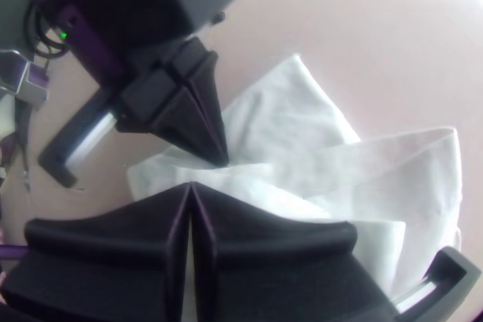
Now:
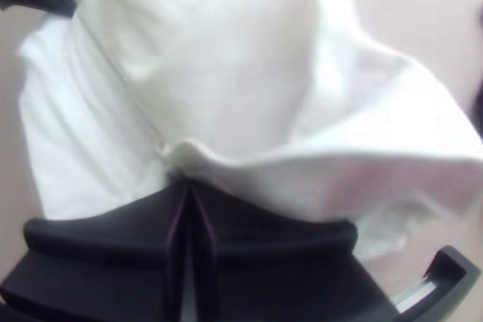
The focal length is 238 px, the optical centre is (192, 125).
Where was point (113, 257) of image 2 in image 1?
on the gripper
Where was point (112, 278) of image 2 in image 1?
on the gripper
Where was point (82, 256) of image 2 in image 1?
on the gripper
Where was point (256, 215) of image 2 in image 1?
on the gripper
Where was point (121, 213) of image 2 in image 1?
on the gripper
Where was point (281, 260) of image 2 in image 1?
on the gripper
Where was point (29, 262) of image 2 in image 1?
on the gripper
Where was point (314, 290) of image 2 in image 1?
on the gripper
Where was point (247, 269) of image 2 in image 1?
on the gripper
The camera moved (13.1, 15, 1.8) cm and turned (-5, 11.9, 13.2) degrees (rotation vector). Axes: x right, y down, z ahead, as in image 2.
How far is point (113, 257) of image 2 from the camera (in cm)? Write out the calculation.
Same point in image 1: it moves with the camera, so can't triangulate
Depth ≈ 3.8 cm
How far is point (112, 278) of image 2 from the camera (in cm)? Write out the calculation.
Same point in image 1: it moves with the camera, so can't triangulate
Depth ≈ 3.5 cm
